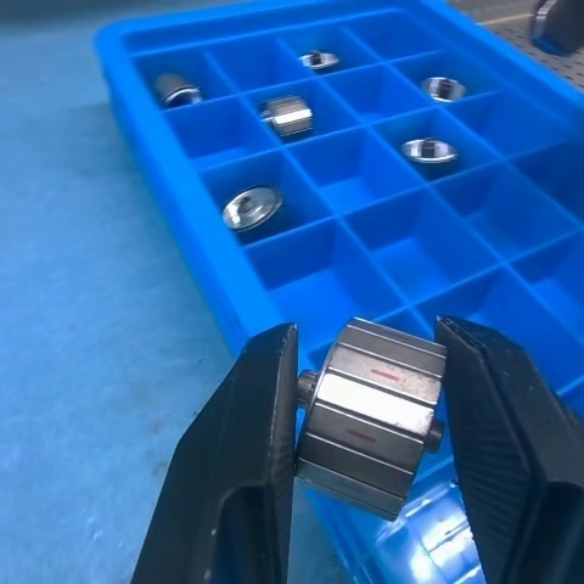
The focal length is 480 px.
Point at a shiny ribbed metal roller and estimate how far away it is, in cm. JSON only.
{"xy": [371, 398], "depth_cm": 8.4}
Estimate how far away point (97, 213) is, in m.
0.271
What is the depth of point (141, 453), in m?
0.191
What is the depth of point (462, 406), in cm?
8.5
